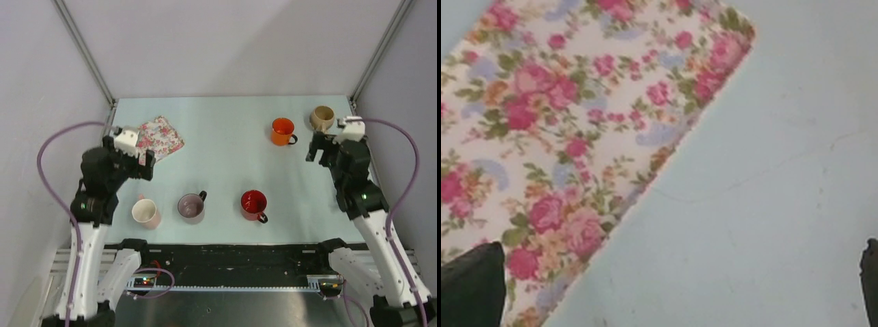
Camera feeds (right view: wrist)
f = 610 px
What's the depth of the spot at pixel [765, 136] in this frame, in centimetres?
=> 44.7
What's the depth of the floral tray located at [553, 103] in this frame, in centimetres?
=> 49.2
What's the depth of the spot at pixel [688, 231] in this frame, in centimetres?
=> 43.4
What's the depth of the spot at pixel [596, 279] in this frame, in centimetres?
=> 43.6
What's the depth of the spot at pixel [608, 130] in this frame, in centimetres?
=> 47.4
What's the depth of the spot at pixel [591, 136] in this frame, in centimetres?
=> 47.5
